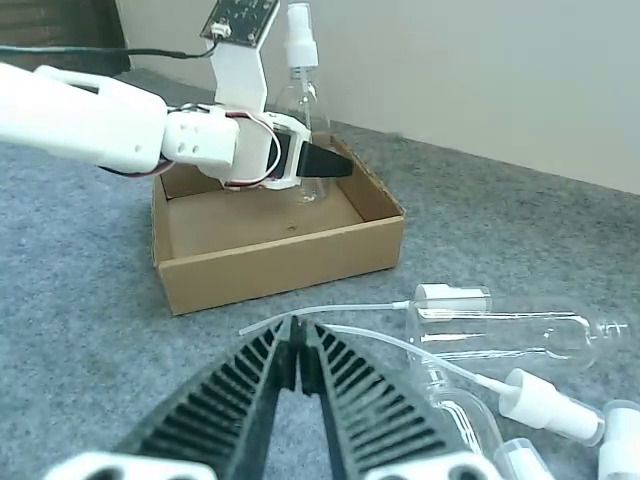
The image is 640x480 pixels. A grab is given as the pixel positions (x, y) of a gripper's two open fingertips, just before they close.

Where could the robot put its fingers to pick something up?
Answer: [[385, 307], [516, 306]]

